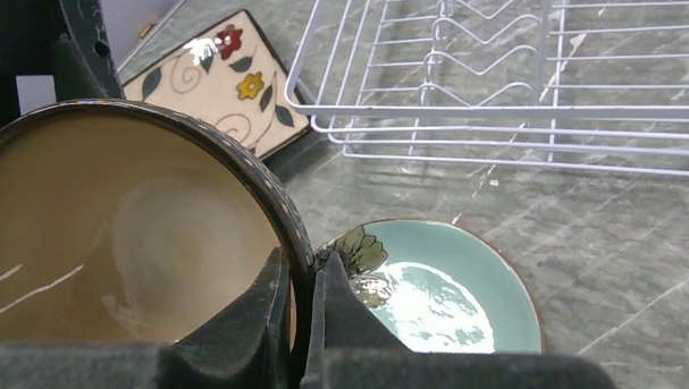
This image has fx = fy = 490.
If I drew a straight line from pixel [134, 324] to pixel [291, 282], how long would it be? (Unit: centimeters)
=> 8.6
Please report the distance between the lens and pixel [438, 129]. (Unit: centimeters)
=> 44.8
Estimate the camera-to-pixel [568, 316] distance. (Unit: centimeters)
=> 34.9
